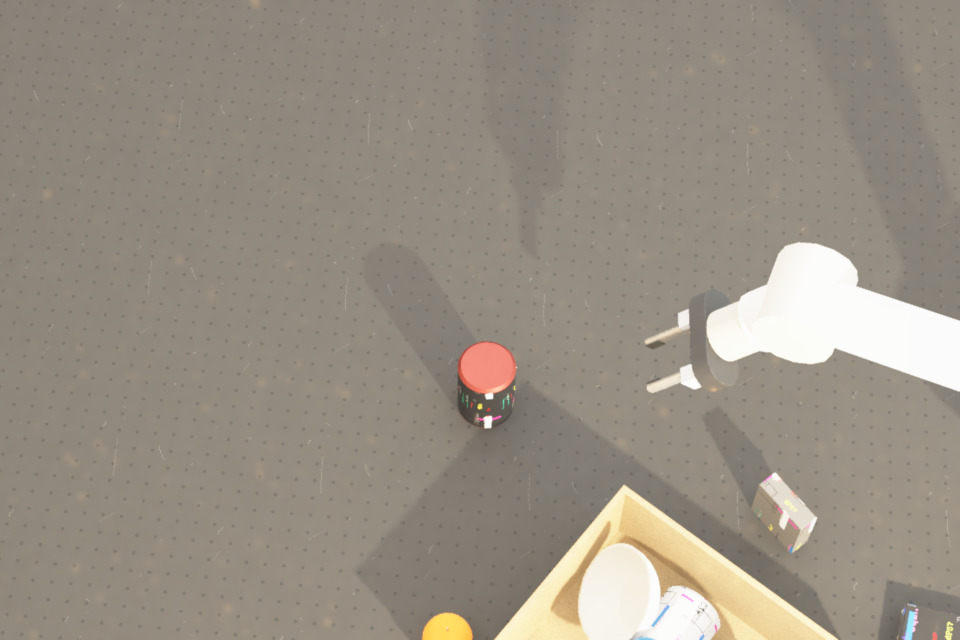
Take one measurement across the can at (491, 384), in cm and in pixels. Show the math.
Actual span ≈ 7.0 cm
Edges: (458, 383), (514, 385)
Span in pixels = √((514 - 458)² + (385 - 383)²) = 56 px
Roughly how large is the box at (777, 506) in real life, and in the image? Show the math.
Actual span ≈ 9.1 cm
Edges: (759, 486), (807, 539)
Span in pixels = √((807 - 759)² + (539 - 486)²) = 72 px
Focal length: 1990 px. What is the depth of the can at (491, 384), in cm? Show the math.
Distance = focal length × actual span / span in pixels = 1990 × 7.0 / 56 = 248.8 cm
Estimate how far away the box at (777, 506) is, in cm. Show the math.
Distance = focal length × actual span / span in pixels = 1990 × 9.1 / 72 = 251.5 cm
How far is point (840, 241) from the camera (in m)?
2.737
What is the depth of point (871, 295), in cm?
226.7
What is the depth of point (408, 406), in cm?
261.0
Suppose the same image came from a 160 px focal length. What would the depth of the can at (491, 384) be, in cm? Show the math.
Distance = focal length × actual span / span in pixels = 160 × 7.0 / 56 = 20.0 cm
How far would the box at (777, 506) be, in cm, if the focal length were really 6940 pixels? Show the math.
Distance = focal length × actual span / span in pixels = 6940 × 9.1 / 72 = 877.1 cm
